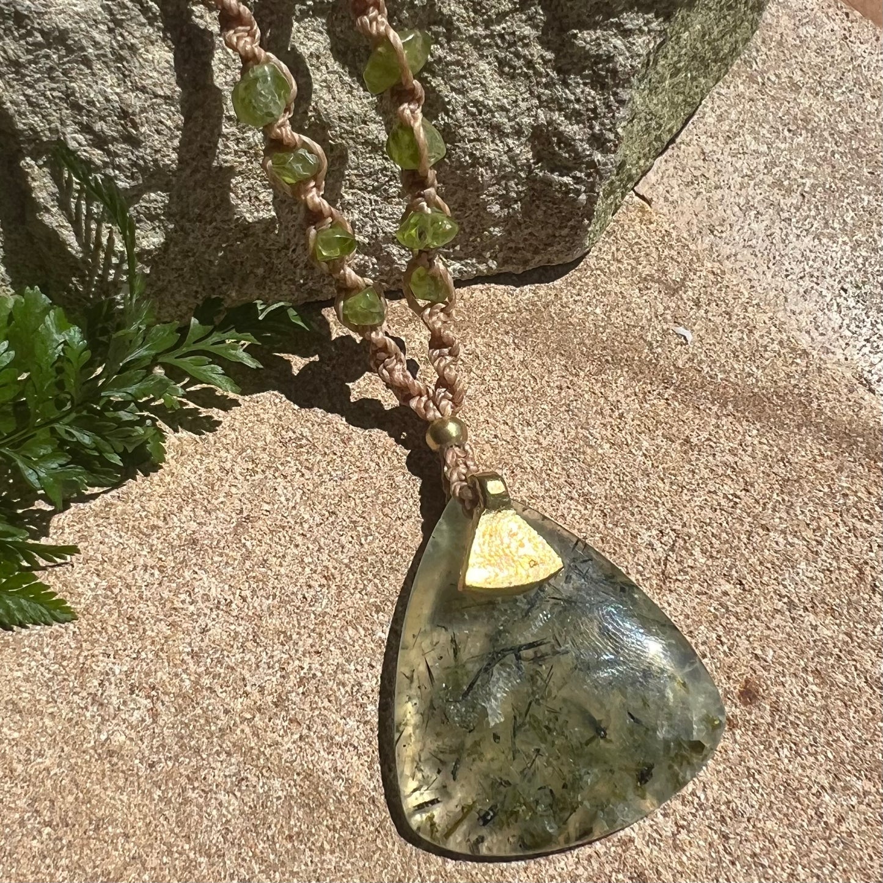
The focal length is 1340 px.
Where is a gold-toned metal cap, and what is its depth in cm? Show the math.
Position in the image: (503, 545)
Endpoints: (481, 472), (518, 593)
Apparent size = √((518 - 481)² + (593 - 472)²) = 127 px
Real size ≈ 1.5 cm
Distance from the camera = focal length · real size / apparent size = 1340 · 1.5 / 127 = 15.8 cm
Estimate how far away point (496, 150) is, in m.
0.173
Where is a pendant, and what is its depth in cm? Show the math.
Position in the image: (538, 690)
Endpoints: (474, 478), (588, 841)
Apparent size = √((588 - 474)² + (841 - 478)²) = 380 px
Real size ≈ 4.4 cm
Distance from the camera = focal length · real size / apparent size = 1340 · 4.4 / 380 = 15.5 cm
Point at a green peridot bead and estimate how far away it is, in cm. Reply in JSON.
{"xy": [389, 62], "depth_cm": 15.4}
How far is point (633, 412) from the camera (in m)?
0.177
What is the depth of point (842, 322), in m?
0.187
